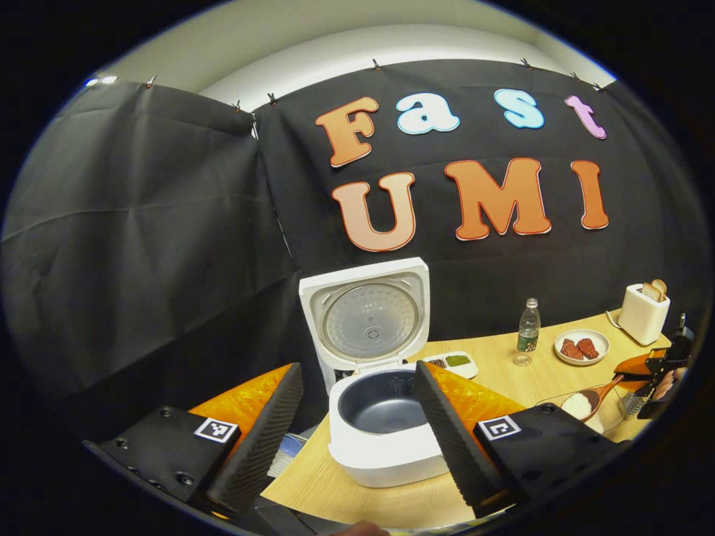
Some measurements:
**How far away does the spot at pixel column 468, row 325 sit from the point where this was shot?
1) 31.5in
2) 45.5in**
1

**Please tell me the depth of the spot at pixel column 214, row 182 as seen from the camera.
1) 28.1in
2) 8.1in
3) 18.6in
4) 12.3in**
1

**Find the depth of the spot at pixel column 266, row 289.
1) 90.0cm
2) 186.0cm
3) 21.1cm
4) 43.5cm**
1

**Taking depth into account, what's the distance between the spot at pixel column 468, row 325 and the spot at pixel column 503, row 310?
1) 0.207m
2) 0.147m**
2

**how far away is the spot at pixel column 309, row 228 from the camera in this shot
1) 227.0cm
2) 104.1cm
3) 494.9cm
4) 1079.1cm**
2

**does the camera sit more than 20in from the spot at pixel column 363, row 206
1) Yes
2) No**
1

